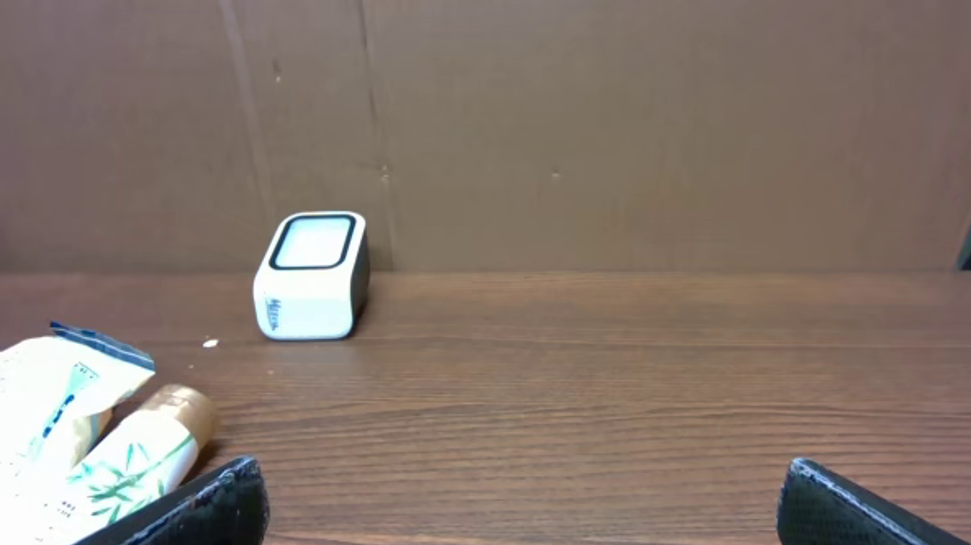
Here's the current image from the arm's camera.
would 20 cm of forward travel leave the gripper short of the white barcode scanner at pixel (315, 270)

yes

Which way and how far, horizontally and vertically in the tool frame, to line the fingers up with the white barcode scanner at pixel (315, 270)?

left: 7.6 in; down: 4.5 in

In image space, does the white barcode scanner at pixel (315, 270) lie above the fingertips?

yes

